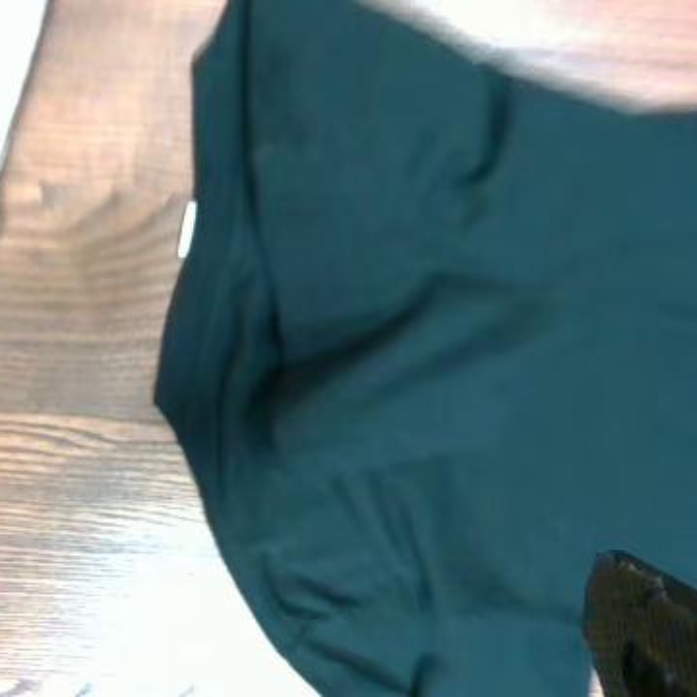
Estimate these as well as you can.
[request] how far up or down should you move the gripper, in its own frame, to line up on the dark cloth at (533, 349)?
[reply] 8.2 centimetres down
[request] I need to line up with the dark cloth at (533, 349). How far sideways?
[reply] 13.7 centimetres to the right
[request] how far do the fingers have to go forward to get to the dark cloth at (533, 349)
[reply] 24.5 centimetres
